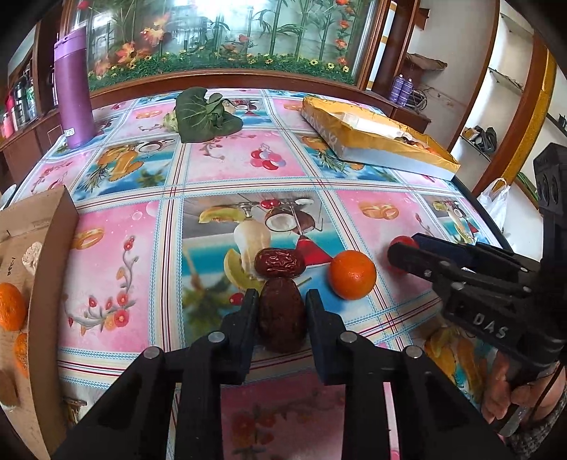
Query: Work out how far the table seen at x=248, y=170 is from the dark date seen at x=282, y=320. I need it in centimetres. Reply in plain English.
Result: 16.2 centimeters
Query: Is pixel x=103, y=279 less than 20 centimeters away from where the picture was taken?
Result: Yes
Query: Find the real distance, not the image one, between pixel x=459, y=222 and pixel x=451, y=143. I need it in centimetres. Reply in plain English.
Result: Roughly 111.0 centimeters.
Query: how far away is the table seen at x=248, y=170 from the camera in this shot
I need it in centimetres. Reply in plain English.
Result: Roughly 21.6 centimeters from the viewpoint.
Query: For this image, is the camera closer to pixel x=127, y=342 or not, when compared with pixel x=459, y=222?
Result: Yes
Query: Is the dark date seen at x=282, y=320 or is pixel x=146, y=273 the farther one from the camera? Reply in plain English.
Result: It would be pixel x=146, y=273.
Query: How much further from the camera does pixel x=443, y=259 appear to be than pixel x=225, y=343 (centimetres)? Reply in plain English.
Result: Pixel x=443, y=259 is farther by 3.5 centimeters.
